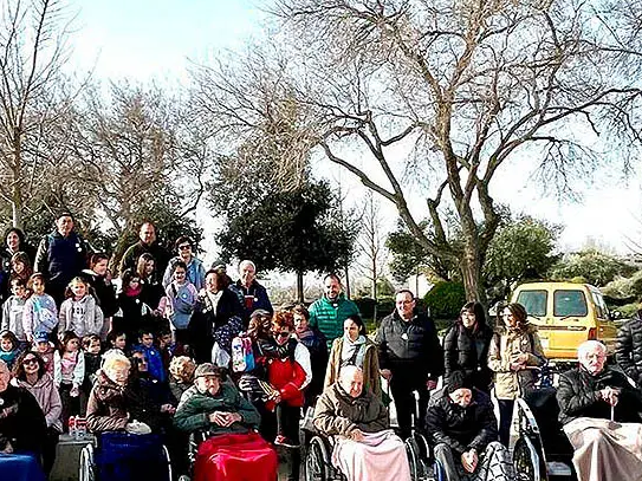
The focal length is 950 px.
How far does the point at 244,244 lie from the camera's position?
1041 inches

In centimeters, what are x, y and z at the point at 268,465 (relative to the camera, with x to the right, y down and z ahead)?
(-33, 144, 609)

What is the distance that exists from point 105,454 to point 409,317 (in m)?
2.83

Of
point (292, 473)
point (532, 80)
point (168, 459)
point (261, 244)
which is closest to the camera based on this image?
point (168, 459)

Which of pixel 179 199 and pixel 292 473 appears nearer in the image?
pixel 292 473

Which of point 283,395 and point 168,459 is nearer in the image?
point 168,459

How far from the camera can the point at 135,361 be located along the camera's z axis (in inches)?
272

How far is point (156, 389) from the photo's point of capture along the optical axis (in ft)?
22.2

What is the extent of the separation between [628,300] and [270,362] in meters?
23.9

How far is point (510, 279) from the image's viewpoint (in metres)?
28.3

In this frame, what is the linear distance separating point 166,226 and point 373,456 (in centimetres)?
2122

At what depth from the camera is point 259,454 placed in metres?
6.12

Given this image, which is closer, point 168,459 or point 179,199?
point 168,459

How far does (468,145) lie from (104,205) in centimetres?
1113

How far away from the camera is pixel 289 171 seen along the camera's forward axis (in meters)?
20.0

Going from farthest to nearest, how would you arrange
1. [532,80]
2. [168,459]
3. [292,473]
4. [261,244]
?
1. [261,244]
2. [532,80]
3. [292,473]
4. [168,459]

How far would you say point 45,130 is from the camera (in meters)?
25.0

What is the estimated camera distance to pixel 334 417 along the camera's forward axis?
6419mm

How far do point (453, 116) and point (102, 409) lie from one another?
14392mm

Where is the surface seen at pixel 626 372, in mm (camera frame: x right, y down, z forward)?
(2280, 991, 7155)

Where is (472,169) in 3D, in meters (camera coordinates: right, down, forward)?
(3.28, -1.53, 20.76)

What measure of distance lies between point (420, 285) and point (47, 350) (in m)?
22.6

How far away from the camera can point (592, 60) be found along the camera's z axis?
20.0 m
